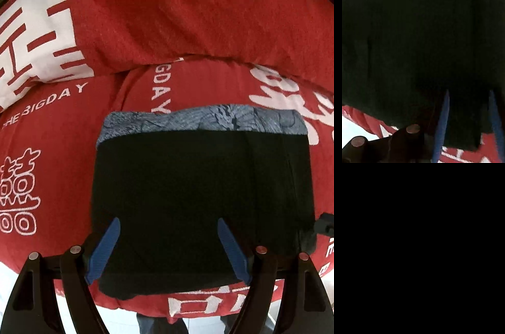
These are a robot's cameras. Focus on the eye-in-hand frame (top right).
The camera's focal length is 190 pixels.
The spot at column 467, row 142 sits 5 inches from the camera.
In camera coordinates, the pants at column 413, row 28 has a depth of 6 inches.
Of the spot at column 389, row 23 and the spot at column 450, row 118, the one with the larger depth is the spot at column 389, row 23.
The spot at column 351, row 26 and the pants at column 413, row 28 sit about 4 inches from each other.
